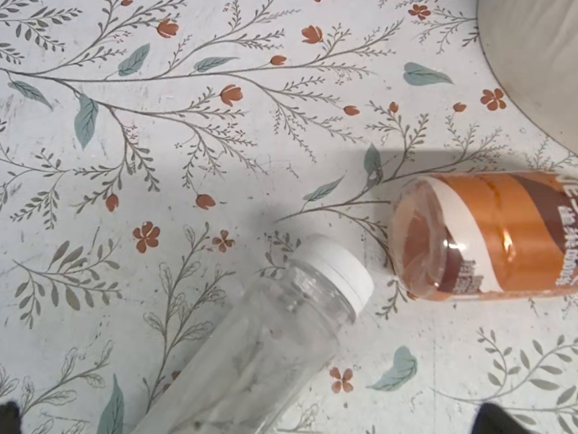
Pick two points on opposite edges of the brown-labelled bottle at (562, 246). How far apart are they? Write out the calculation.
True size: about 5.1 cm
Edge pixels: (560, 175), (564, 294)
Size in the image = sqrt((564 - 560)^2 + (294 - 175)^2) = 119 px
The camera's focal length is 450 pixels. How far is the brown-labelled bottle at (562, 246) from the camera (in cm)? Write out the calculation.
Distance = focal length * true size / size in the image = 450 * 5.1 / 119 = 19.3 cm
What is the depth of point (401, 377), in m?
0.23
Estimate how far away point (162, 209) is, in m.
0.27
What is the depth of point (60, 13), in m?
0.34
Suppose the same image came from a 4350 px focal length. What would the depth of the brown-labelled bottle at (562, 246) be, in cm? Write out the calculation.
Distance = focal length * true size / size in the image = 4350 * 5.1 / 119 = 186.4 cm
